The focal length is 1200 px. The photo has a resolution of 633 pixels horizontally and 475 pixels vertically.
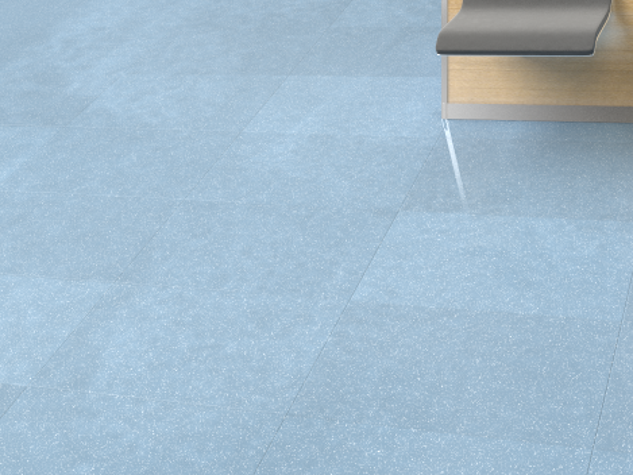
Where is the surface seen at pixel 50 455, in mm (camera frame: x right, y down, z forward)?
(-642, 527, 2907)

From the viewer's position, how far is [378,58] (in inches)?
186

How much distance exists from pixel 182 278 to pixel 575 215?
1.17 m

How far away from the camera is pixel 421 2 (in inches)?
205

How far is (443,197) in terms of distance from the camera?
3.71m

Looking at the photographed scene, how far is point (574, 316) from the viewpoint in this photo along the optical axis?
121 inches

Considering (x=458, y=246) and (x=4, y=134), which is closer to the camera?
(x=458, y=246)

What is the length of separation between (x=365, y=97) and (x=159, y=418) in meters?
1.84

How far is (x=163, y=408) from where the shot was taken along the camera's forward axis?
3.00m

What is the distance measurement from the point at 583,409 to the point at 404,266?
0.81m

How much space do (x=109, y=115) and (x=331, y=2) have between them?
4.18 feet

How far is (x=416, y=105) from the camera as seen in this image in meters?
4.31

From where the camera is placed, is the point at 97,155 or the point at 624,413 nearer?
the point at 624,413

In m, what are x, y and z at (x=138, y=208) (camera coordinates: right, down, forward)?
(-0.58, -0.09, 3.94)

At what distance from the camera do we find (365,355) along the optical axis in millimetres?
3065

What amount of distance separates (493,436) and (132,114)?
2375 millimetres

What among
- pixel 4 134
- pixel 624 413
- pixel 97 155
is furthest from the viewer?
pixel 4 134

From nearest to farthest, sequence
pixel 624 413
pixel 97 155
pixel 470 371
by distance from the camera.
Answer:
pixel 624 413 → pixel 470 371 → pixel 97 155

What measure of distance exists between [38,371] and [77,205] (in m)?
0.93

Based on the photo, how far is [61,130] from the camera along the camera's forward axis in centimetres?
458

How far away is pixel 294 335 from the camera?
3188 mm

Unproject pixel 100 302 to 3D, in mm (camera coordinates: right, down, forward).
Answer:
(-622, 189, 3473)

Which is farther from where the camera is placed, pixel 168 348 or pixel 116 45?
pixel 116 45
